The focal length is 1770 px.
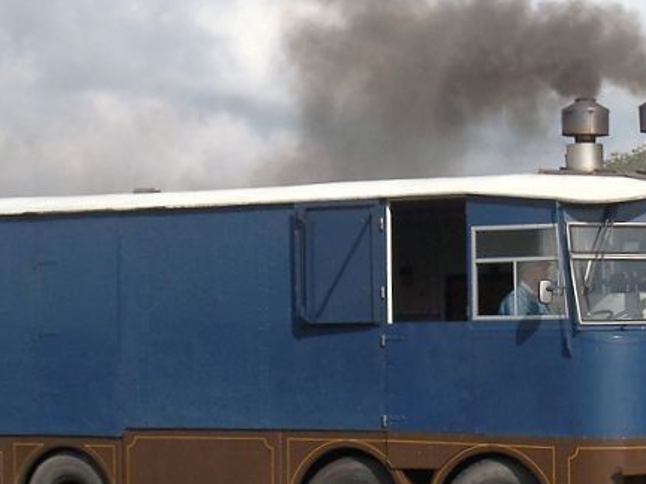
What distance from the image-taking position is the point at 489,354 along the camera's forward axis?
14.7m

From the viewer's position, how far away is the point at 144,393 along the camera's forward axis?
1643 cm

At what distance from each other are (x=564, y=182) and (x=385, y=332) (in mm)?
2002

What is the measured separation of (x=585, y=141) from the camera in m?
16.3

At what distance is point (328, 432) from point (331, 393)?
1.12 feet

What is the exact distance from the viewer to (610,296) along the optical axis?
14500 millimetres

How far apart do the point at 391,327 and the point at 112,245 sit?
10.2 feet

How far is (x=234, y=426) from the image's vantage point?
52.1 feet

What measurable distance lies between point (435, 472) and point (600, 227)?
2485mm

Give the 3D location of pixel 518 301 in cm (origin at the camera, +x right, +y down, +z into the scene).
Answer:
(161, 49, 1462)

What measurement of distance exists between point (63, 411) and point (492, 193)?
4864 millimetres

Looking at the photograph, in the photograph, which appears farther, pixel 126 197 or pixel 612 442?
pixel 126 197

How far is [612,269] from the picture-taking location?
14566 millimetres

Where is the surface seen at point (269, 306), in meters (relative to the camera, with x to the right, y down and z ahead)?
(-0.47, 0.58, 15.82)

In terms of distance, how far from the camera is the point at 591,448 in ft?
46.3

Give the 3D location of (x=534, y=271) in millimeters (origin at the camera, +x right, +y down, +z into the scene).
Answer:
(1744, 240, 14564)

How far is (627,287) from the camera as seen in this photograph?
575 inches

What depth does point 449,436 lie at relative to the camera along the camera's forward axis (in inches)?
583

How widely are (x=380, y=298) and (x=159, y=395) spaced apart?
249 centimetres
